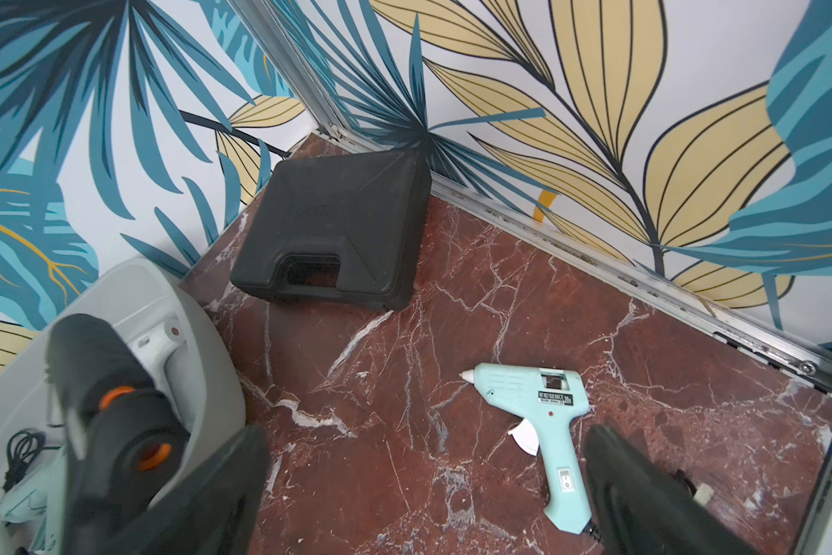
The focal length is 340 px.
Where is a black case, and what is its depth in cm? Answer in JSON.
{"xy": [333, 239], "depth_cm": 39.5}
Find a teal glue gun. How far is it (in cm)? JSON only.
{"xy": [542, 394], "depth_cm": 29.8}
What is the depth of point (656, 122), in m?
0.229
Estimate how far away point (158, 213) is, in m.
0.514
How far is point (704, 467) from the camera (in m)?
0.264
